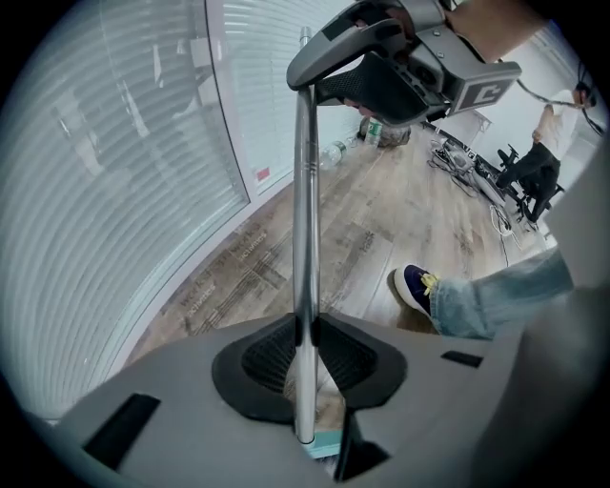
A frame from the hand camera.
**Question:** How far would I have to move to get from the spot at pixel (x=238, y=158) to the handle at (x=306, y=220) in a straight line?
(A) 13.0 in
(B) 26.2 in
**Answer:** (A) 13.0 in

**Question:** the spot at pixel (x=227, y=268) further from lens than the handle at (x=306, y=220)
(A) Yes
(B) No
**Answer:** (A) Yes

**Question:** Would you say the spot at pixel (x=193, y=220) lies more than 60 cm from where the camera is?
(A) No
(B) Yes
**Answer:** (A) No

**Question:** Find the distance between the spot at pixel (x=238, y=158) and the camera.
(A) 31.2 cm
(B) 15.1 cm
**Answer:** (A) 31.2 cm

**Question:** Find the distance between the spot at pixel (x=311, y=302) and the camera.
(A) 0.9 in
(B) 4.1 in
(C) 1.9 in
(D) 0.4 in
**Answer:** (B) 4.1 in

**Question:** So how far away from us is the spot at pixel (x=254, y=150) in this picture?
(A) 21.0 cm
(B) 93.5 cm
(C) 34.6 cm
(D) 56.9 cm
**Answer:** (C) 34.6 cm

